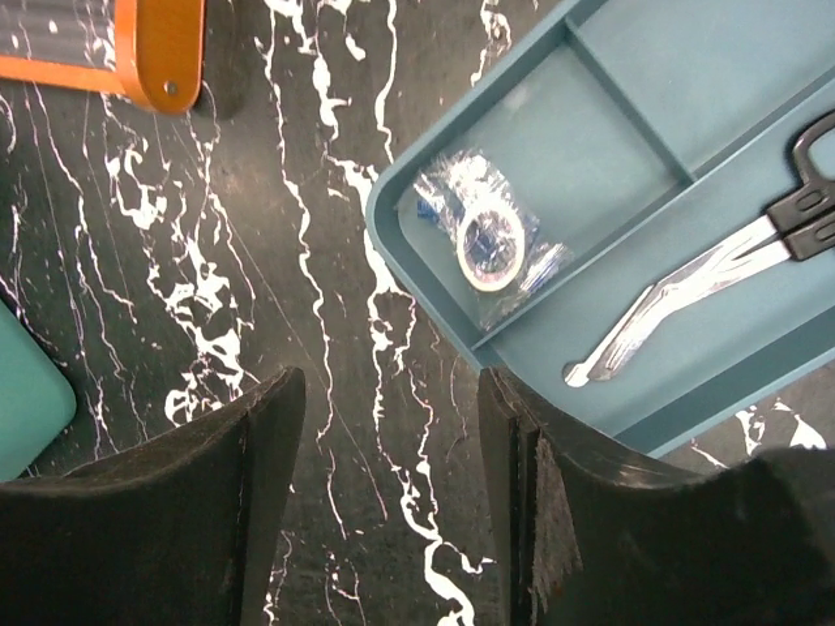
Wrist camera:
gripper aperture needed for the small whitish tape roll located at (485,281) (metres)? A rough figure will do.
0.03
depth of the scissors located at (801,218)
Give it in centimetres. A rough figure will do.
19
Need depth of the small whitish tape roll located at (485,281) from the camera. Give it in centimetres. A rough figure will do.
22
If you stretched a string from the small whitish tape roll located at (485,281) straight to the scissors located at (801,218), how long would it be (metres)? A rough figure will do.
0.12
